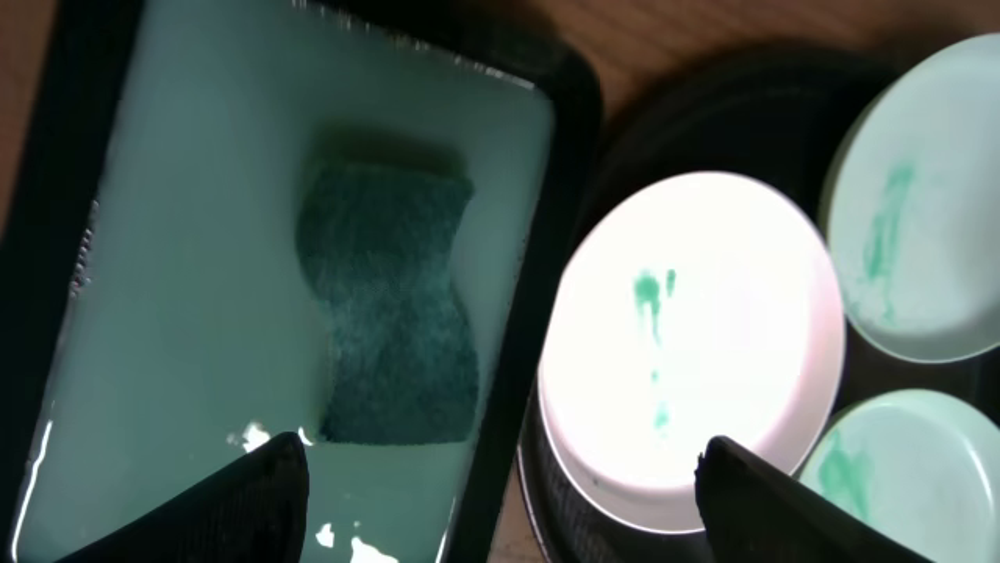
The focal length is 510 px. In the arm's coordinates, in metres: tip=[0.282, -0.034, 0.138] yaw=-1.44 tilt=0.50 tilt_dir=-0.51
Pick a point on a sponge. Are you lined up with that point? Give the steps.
Sponge: at (388, 305)
Where the gripper would land: (410, 348)
Error right in the image ≈ -0.009 m
Error up in the image ≈ 0.017 m
Image right, in the arm's axes = (cos(yaw), sin(yaw)) = (cos(-1.44), sin(-1.44)) = (0.130, -0.991)
Image up, in the arm's axes = (-sin(yaw), cos(yaw)) = (0.991, 0.130)
Move = error right * image right + error up * image up = -0.009 * (0.130, -0.991) + 0.017 * (0.991, 0.130) = (0.016, 0.011) m
Target = tip + move = (0.282, -0.034) + (0.016, 0.011) = (0.298, -0.023) m
Length of the move = sqrt(0.016^2 + 0.011^2) = 0.019 m
Lined up (within 0.02 m)? 0.019 < 0.02, so yes
